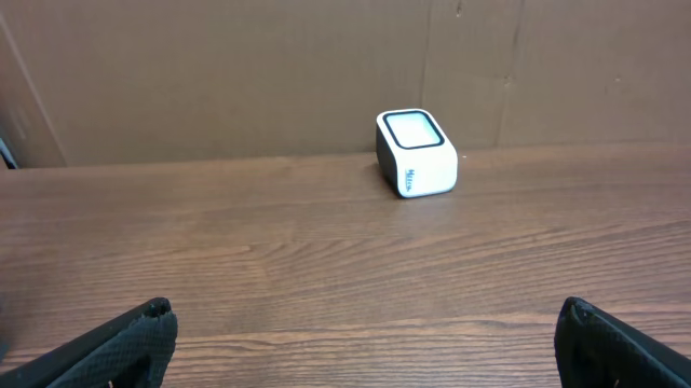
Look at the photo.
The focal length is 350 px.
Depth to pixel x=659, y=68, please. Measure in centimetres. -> Approx. 58.8cm
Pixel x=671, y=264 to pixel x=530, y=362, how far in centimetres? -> Approx. 22.1cm
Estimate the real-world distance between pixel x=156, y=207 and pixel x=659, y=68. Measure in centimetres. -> Approx. 83.1cm
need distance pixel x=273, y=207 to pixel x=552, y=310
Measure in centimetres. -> Approx. 33.6cm
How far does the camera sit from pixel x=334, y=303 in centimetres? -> Approx. 32.4cm
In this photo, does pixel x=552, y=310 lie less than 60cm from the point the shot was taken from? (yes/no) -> Yes
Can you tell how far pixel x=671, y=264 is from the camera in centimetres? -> Approx. 35.8cm
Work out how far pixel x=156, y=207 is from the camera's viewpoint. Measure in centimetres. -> Approx. 47.9cm
